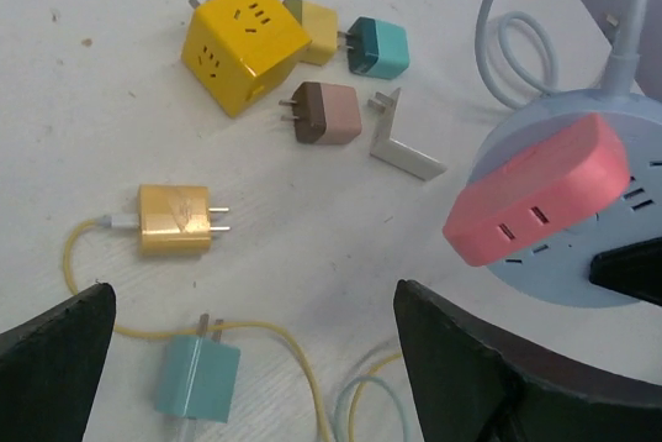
### Suppose the image were accidentally flipped left-to-right. On which side of centre would the teal plug @ (202, 366) then be, left or right?
Right

### If a waterline drawn on the image rose steadily from its bottom edge, which of the teal plug @ (202, 366) or the yellow plug @ (245, 42) would it reach first?
The teal plug

### If the image is cropped to the columns between its right edge and the pink plug @ (568, 175)'s center, is the yellow plug @ (245, 42)'s center inside the crop?
No

### Turned a quarter turn clockwise, would the pink plug @ (568, 175) sit above the teal plug @ (202, 366) in the picture?
No

### Suppose a radar at the camera lens pinged once. Would the echo off the pink plug @ (568, 175) arrive before the echo off the teal plug @ (202, 366)?
Yes

### With only the camera's flash as light, would the yellow plug @ (245, 42) receive less flash light than the pink plug @ (568, 175)?
Yes

